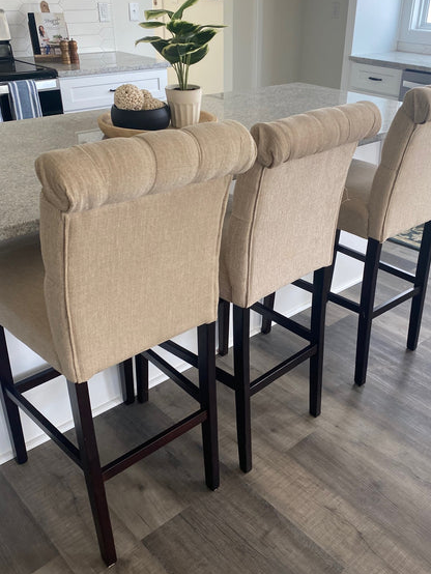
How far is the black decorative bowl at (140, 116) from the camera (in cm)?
153.8
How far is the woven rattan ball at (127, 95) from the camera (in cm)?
153.2
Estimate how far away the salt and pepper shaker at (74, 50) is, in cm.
352.5
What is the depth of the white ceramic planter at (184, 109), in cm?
163.2
